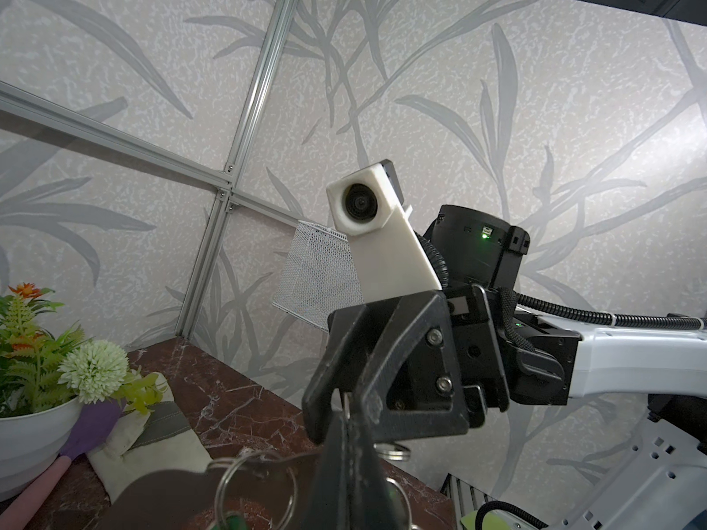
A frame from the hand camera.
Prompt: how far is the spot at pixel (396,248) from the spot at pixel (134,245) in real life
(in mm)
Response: 629 mm

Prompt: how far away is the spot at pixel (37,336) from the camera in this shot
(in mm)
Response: 319 mm

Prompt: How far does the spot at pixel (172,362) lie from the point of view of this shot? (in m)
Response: 0.641 m

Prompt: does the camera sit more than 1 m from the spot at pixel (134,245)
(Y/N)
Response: N

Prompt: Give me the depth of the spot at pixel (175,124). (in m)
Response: 0.582 m

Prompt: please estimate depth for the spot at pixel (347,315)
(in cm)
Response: 16.8 cm

